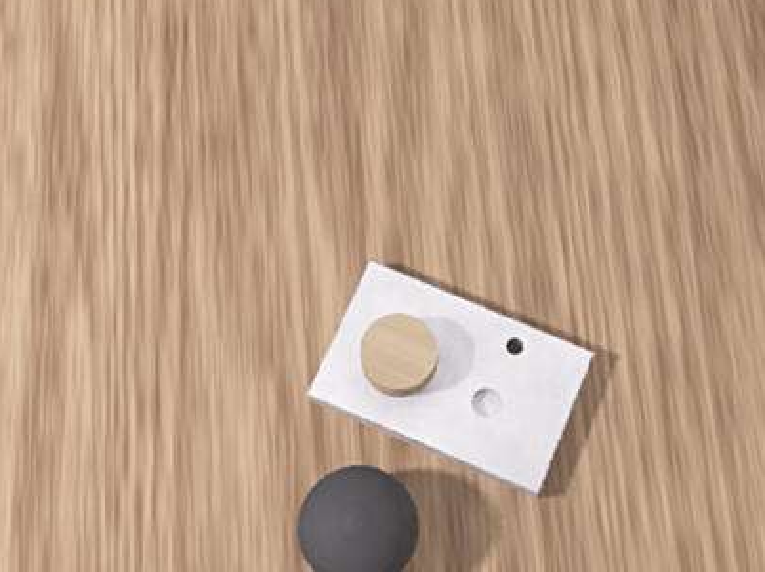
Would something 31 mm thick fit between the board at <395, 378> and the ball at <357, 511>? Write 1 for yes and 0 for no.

0

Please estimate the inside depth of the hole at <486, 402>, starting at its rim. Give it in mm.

4 mm

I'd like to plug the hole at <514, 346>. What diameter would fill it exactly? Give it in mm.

6 mm

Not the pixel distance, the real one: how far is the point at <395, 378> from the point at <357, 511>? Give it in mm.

45 mm

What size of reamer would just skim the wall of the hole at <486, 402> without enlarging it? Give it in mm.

10 mm

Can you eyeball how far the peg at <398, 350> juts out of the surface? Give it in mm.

13 mm

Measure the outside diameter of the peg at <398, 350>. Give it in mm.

24 mm

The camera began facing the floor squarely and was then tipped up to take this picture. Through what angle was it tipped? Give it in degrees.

17°

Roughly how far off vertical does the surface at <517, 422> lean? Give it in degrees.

90°

